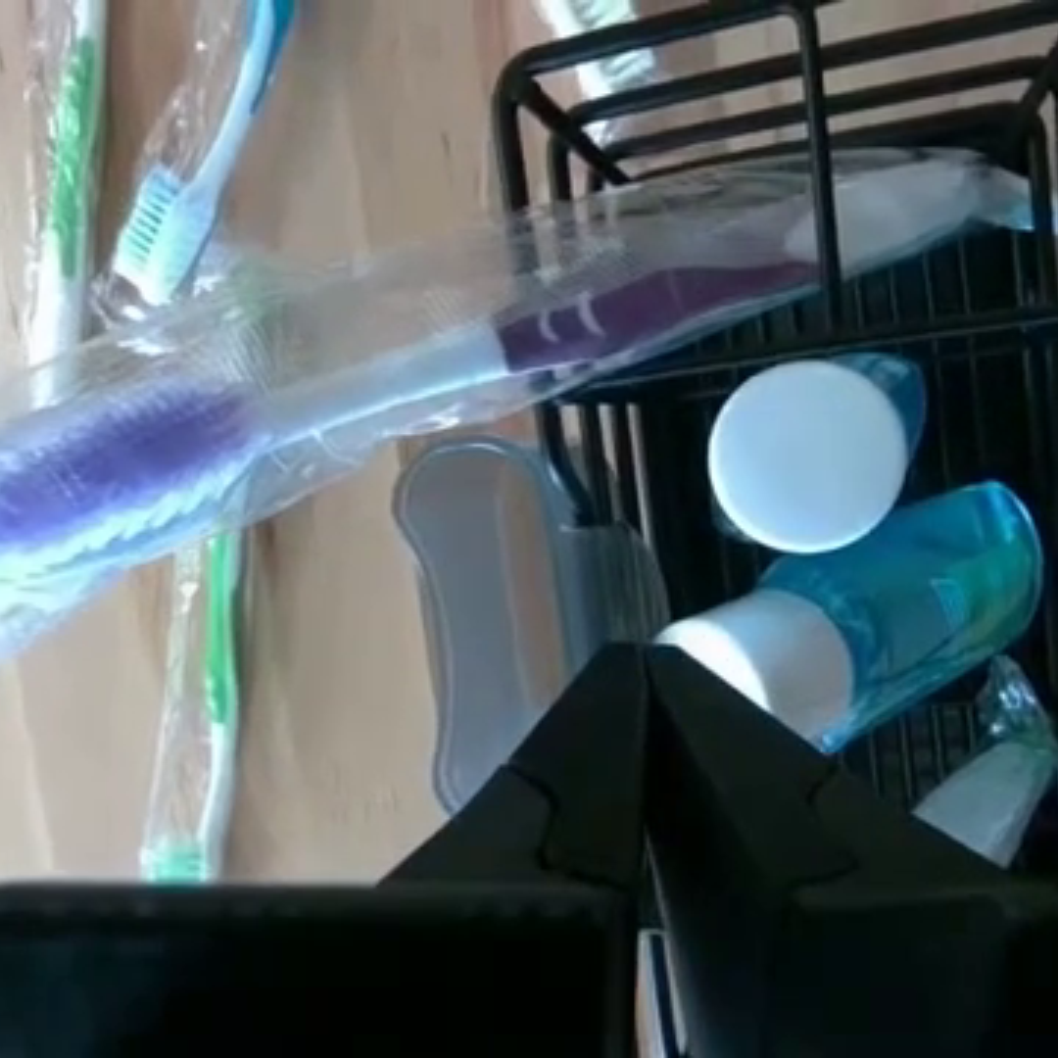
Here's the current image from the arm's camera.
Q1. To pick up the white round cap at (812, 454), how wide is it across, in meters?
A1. 0.023 meters.

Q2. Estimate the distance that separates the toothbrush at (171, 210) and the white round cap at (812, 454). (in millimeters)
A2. 185 millimeters.

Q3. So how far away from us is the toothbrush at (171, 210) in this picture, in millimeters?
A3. 230 millimeters.

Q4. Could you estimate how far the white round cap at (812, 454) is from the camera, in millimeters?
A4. 110 millimeters.

